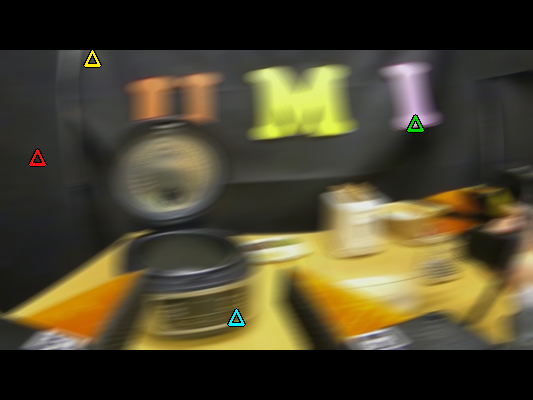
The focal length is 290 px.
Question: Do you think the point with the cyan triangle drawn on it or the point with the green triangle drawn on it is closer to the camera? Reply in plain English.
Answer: Between the point with the green triangle drawn on it and the point with the cyan triangle drawn on it, the nearer to the camera turns out to be the point with the cyan triangle drawn on it.

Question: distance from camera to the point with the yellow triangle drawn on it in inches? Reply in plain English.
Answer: The range from the camera to the point with the yellow triangle drawn on it is 33.2 in.

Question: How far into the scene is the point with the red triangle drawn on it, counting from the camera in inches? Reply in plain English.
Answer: The camera is separated from the point with the red triangle drawn on it by 30.3 in.

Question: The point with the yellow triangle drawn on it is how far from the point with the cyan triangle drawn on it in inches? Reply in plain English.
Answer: The straight-line distance between the point with the cyan triangle drawn on it and the point with the yellow triangle drawn on it is 44.8 in.

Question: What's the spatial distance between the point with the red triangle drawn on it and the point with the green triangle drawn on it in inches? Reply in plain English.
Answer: A straight line from the point with the red triangle drawn on it to the point with the green triangle drawn on it would be 54.7 in long.

